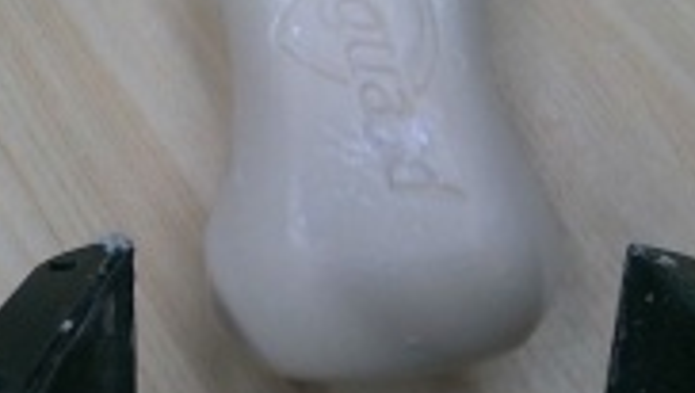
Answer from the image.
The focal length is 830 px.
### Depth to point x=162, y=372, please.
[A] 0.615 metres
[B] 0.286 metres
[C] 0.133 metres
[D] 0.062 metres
C

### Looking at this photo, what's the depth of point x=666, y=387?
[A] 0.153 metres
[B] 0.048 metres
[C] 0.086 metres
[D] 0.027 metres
C

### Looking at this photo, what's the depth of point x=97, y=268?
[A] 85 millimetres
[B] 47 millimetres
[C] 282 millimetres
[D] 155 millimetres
A

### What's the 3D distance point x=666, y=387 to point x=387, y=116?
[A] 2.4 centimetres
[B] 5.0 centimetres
B

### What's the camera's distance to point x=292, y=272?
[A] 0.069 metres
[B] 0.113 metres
B

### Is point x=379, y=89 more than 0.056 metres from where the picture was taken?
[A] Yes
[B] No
A

